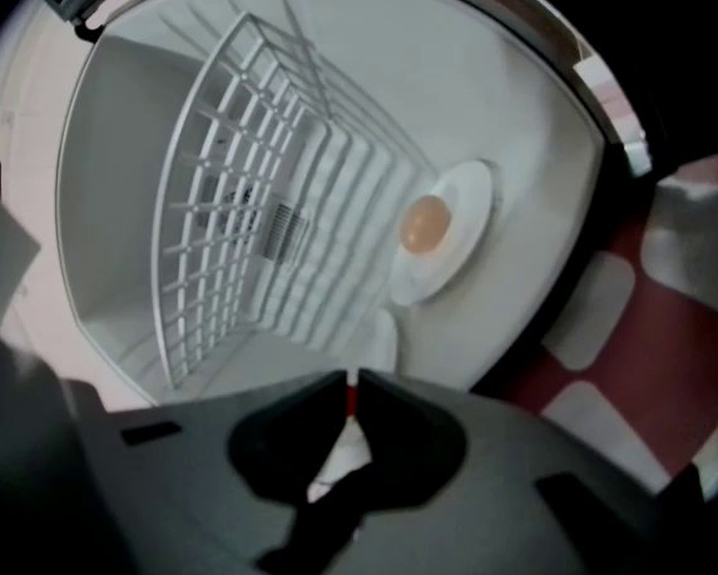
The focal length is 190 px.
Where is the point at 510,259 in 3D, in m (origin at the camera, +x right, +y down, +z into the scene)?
(0.085, -0.015, 0.090)

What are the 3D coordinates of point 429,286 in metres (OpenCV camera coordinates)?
(0.054, -0.001, 0.143)

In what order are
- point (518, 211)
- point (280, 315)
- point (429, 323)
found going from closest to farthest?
point (518, 211) < point (429, 323) < point (280, 315)

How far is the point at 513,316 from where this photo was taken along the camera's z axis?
0.081 meters

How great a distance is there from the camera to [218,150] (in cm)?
20.7

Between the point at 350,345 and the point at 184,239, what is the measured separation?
0.926ft

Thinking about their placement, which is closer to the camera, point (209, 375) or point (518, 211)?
point (518, 211)

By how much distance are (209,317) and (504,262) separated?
11.53 inches

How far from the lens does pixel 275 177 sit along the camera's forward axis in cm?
20.1

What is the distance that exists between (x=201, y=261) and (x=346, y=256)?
0.261 metres

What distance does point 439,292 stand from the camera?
5.52 inches

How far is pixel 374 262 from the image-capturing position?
0.890 ft

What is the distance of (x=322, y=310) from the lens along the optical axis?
0.989 ft

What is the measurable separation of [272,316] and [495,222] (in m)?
0.325

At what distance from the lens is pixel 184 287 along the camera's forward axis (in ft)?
0.427

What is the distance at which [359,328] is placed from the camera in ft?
1.031

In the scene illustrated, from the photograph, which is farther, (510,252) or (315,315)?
(315,315)
